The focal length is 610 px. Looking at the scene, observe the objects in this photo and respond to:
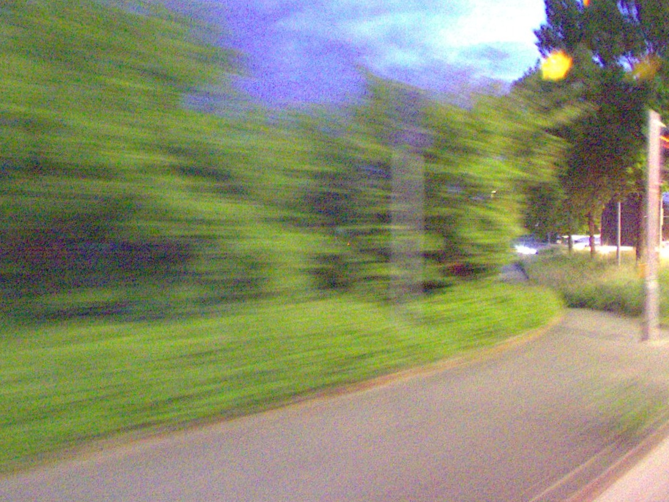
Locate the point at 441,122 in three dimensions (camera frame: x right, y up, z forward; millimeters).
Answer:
(1288, 1530, 7688)

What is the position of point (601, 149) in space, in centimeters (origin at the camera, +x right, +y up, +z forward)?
(808, 300, 1980)

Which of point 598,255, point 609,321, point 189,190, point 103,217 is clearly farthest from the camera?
point 598,255

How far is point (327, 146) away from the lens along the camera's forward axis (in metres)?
7.55

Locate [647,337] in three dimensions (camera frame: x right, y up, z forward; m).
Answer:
(4.52, -1.21, 9.58)

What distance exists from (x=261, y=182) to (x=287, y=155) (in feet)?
3.26

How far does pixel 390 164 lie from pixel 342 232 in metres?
1.22

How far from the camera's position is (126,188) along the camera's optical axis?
15.1 feet

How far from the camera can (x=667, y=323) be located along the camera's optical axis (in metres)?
11.1

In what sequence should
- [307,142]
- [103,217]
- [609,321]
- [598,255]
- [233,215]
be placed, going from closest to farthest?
[103,217], [233,215], [307,142], [609,321], [598,255]

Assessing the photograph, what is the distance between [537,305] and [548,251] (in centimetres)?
6603

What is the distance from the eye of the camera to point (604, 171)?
21.6 m

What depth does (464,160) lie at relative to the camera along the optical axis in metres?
8.00

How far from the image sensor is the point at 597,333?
996 cm

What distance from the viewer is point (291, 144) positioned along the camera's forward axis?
21.6 feet

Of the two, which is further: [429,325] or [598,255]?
[598,255]

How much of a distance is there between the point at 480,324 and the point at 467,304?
0.35 metres

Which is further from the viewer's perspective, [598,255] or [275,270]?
[598,255]

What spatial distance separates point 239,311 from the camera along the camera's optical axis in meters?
5.64

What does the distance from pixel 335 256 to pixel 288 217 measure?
92 cm

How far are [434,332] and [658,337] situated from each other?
458cm

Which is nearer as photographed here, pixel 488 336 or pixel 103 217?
pixel 103 217

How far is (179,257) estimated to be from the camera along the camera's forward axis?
19.6 feet
